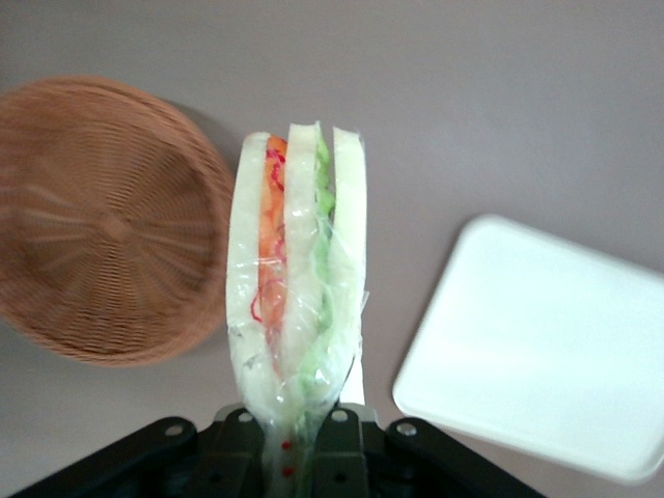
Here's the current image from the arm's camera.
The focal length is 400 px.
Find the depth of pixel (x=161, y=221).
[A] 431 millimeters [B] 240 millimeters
[A] 431 millimeters
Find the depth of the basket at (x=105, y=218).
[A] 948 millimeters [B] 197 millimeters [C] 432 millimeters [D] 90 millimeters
[C] 432 millimeters
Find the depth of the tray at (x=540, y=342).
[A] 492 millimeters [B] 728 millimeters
[A] 492 millimeters
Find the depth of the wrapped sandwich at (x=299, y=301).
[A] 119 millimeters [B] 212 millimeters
[A] 119 millimeters
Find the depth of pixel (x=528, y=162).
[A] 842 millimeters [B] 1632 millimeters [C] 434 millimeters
[C] 434 millimeters
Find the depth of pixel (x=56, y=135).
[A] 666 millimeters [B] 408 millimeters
[B] 408 millimeters
